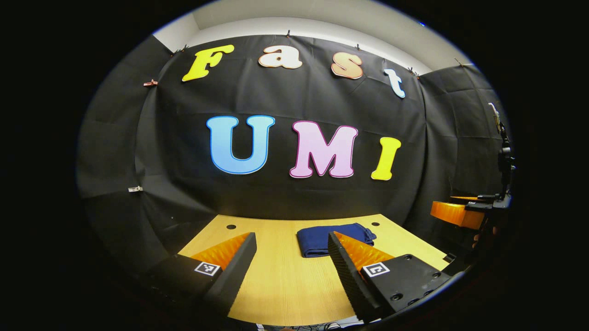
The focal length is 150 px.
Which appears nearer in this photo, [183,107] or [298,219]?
[183,107]

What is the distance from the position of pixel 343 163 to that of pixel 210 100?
2.575 feet

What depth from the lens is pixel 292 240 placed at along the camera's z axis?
0.640 metres

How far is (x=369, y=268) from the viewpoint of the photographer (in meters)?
0.063

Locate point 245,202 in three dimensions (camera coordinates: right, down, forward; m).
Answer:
(-0.258, 0.204, 0.724)

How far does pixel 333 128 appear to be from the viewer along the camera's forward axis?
708 mm

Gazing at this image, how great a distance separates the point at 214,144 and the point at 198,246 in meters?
0.563

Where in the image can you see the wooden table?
(276, 285)

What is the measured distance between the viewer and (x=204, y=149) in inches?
24.70

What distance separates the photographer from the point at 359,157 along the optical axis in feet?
2.510

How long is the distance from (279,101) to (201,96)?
42.0 cm

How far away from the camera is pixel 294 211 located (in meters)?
0.770

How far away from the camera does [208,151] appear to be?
63.3 cm

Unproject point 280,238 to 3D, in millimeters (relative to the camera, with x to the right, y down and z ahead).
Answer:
(-68, 396, 645)

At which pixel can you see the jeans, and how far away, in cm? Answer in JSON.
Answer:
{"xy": [315, 240], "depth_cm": 60.4}

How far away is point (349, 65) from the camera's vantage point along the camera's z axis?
2.089ft

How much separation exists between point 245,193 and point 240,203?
7.4 cm
